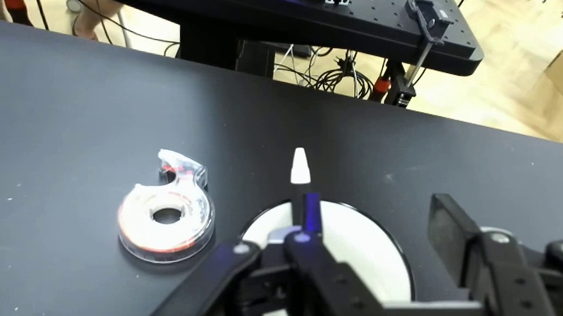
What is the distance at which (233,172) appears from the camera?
343 mm

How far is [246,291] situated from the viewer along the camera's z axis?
0.362ft

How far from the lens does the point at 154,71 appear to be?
41.7 cm

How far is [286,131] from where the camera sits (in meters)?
0.394

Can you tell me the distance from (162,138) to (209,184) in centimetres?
6.4

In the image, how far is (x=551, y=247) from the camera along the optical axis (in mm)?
116

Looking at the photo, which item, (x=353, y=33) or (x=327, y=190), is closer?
(x=327, y=190)

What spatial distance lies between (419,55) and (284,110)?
7.18 inches

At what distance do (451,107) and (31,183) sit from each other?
1955 millimetres

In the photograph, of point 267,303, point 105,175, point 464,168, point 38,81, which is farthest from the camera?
point 464,168

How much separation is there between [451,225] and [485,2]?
3577 mm

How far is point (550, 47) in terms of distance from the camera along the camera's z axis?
2.745 m

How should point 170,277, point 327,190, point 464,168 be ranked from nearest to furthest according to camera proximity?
1. point 170,277
2. point 327,190
3. point 464,168

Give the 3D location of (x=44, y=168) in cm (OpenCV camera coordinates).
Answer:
(-17.8, 0.8, 31.1)

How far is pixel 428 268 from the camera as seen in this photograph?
0.310 meters

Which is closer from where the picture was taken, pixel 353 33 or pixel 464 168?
pixel 464 168

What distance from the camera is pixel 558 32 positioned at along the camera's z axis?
9.778ft

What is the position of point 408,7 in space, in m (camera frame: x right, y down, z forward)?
(0.162, -0.191, 0.502)

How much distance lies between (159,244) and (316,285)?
0.199m

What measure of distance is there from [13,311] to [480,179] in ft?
1.318

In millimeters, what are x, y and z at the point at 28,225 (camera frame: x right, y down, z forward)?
(-169, 46, 276)

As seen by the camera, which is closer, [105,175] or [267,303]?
[267,303]

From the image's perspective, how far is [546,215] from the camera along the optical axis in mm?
381
